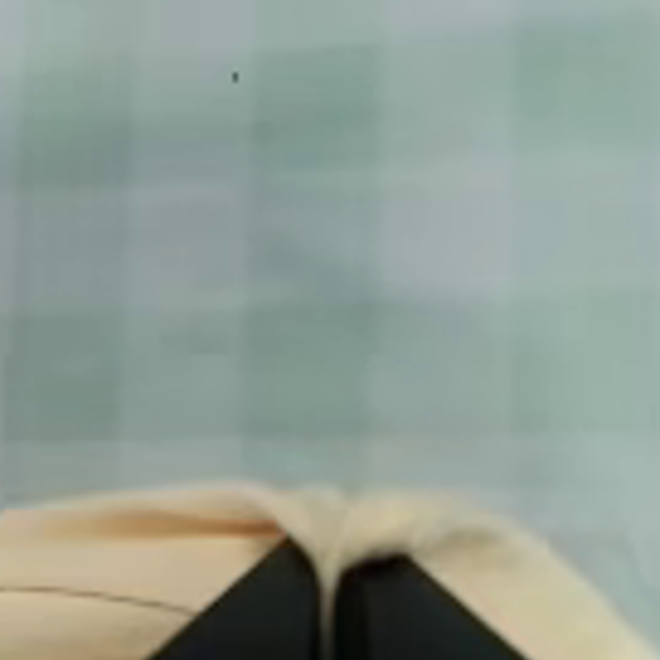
lens-to-pixel <575, 16> distance - 321 mm
pixel <196, 128> camera range - 344 mm
depth at pixel <458, 177> - 322 mm
depth of pixel <172, 502> - 329 mm
pixel <245, 206> camera distance - 336 mm
pixel <599, 565> camera distance - 298 mm
camera range to pixel <613, 99> - 315 mm
